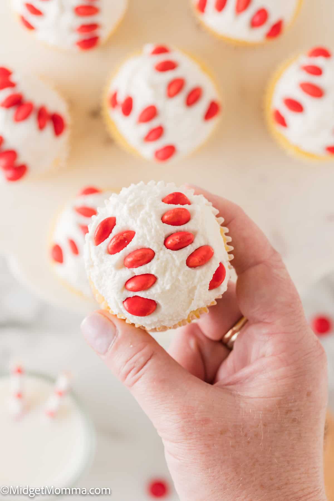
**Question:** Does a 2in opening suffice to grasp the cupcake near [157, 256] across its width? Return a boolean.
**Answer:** False

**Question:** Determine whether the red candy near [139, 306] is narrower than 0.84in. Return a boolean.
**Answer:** True

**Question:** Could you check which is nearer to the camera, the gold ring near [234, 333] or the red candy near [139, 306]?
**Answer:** red candy

